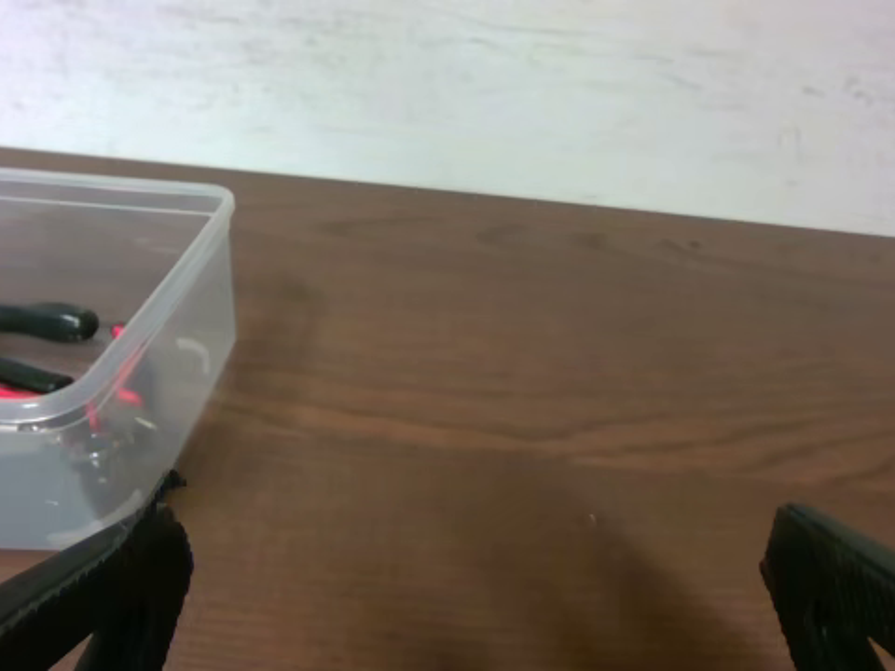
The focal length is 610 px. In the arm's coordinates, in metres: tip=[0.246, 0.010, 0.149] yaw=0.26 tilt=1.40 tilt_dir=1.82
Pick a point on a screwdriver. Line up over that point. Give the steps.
Screwdriver: at (60, 323)
Where the gripper would land: below the picture
Offset right in the picture ≈ -0.239 m
Offset up in the picture ≈ 0.238 m
Picture right, in the arm's axes = (cos(yaw), sin(yaw)) = (cos(0.26), sin(0.26)) = (0.966, 0.257)
Picture up, in the arm's axes = (-sin(yaw), cos(yaw)) = (-0.257, 0.966)
Move = offset right × picture right + offset up × picture up = -0.239 × (0.966, 0.257) + 0.238 × (-0.257, 0.966) = (-0.292, 0.168) m
Goal = tip + move = (0.246, 0.010) + (-0.292, 0.168) = (-0.046, 0.178) m
Length of the move = √((-0.292)² + 0.168²) = 0.337 m
Lined up before the move (within 0.02 m)? 0.337 ≥ 0.02, so no
